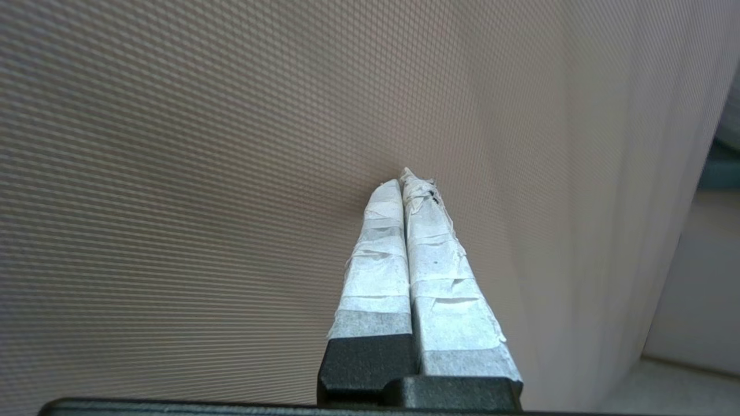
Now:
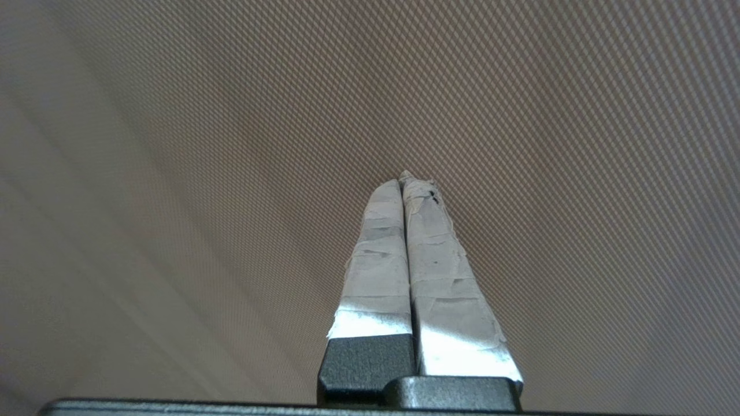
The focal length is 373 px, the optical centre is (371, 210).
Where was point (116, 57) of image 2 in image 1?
out of view
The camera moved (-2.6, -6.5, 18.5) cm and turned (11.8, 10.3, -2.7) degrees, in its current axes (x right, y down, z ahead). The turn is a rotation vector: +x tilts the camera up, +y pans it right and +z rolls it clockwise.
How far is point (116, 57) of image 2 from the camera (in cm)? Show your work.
In image 1: out of view, so can't triangulate
Estimated depth ≈ 15.4 cm
